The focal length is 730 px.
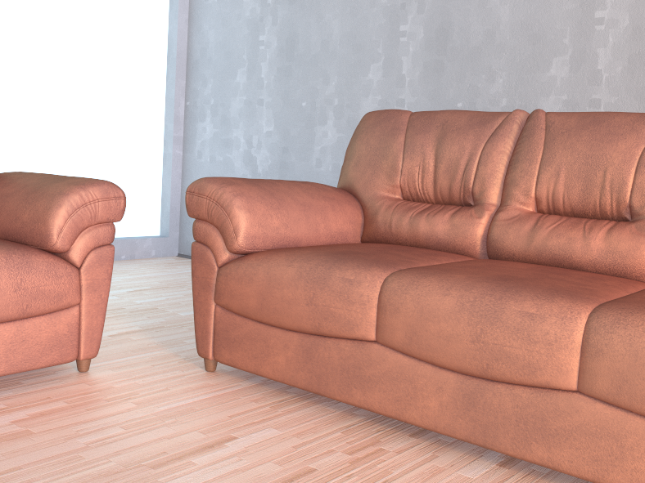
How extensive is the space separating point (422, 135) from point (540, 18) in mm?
1172

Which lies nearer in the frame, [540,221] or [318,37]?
[540,221]

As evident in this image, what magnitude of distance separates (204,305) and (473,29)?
213 centimetres

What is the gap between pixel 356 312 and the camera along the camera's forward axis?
200 cm

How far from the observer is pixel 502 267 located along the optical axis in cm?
211

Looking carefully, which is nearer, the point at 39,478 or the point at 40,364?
the point at 39,478

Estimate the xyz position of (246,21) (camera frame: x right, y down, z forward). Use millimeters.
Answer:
(-481, -1400, 4641)

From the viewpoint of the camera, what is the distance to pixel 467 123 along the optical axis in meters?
2.65

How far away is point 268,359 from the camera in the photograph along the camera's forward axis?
2234mm

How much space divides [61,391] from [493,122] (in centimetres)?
170

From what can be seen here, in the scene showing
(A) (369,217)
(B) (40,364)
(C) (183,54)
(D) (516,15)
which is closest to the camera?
(B) (40,364)

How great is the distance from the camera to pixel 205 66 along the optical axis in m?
4.90

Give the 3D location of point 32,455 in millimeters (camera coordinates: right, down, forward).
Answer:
(-679, 502, 1705)

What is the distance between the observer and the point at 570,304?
1676 mm

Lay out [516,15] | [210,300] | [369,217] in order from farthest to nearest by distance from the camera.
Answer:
[516,15]
[369,217]
[210,300]

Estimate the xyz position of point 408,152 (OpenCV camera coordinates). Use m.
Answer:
(0.32, -0.33, 2.72)

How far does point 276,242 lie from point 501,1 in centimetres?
194

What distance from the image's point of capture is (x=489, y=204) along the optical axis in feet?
8.14

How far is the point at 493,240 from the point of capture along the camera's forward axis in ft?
7.82

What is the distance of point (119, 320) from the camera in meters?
3.10

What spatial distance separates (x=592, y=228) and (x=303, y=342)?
3.12 feet

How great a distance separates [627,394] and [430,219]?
110 centimetres

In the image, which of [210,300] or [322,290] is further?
[210,300]
